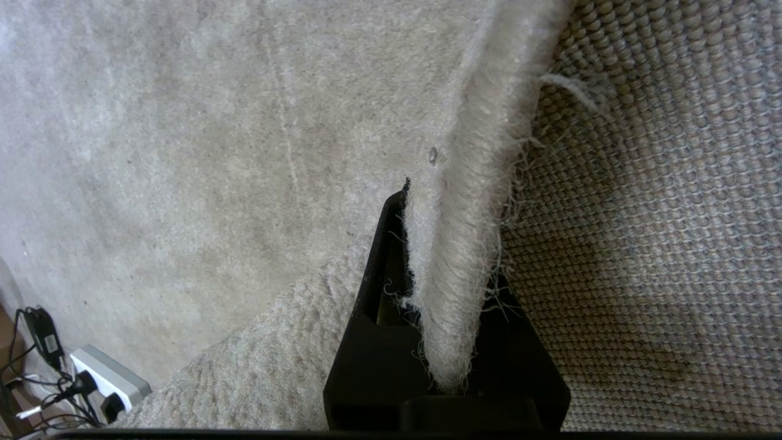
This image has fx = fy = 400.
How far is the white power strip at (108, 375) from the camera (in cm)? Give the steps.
Real span ≈ 5.7 cm
Edge pixels: (98, 391), (117, 362)
Span in the image = √((117 - 98)² + (391 - 362)²) = 35 px
Distance = focal length × real span / span in the image = 400 × 5.7 / 35 = 65.1 cm
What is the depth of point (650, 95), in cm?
14.1
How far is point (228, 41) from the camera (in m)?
0.291
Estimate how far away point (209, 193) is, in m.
0.369
